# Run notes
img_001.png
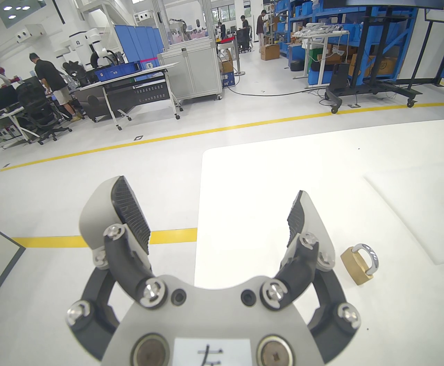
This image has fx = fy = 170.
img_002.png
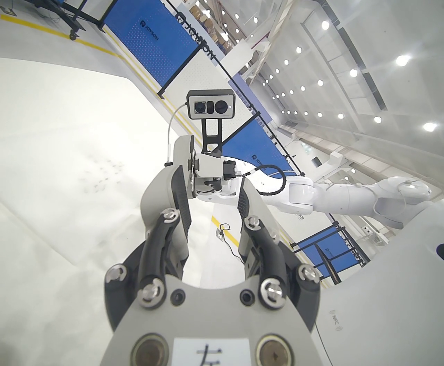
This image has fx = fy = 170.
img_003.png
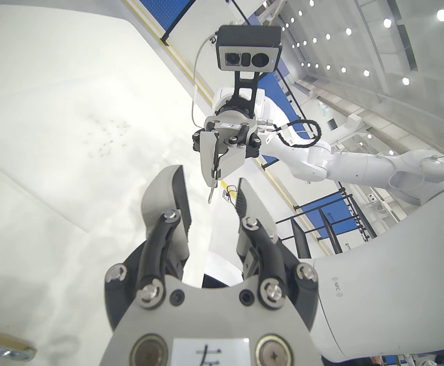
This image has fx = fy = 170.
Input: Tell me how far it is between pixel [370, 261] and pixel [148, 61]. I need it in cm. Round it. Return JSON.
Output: {"answer_cm": 80}
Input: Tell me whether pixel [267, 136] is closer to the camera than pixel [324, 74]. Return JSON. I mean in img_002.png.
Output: {"answer": true}
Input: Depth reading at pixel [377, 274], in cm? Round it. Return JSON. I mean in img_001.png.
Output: {"answer_cm": 22}
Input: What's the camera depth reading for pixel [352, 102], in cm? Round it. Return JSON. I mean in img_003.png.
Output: {"answer_cm": 517}
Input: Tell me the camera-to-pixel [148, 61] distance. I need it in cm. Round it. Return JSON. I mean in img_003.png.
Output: {"answer_cm": 52}
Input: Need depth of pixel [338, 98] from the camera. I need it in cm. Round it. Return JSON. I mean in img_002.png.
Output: {"answer_cm": 562}
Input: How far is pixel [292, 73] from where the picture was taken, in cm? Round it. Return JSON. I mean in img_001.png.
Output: {"answer_cm": 360}
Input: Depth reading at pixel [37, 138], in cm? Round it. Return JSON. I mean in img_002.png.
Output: {"answer_cm": 24}
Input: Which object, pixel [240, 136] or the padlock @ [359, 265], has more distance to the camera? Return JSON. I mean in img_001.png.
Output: {"answer": "pixel [240, 136]"}
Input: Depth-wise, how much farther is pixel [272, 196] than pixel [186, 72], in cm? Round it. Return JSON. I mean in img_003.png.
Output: {"answer_cm": 68}
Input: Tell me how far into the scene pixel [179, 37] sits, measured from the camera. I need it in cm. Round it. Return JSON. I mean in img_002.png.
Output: {"answer_cm": 251}
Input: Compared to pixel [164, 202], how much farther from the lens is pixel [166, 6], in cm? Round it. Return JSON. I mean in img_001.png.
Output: {"answer_cm": 96}
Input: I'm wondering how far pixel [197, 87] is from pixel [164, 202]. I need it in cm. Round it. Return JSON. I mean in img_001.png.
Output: {"answer_cm": 258}
